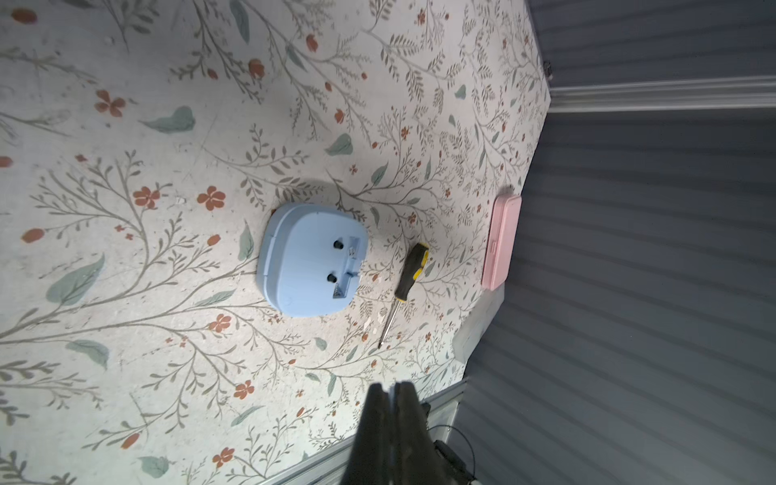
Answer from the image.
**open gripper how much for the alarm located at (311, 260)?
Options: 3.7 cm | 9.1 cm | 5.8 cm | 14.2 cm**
9.1 cm

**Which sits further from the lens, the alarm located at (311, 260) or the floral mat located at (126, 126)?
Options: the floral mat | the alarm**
the alarm

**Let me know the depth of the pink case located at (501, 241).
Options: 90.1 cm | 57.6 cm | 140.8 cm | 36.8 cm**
57.6 cm

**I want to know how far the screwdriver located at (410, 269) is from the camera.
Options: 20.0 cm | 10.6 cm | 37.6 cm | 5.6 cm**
37.6 cm

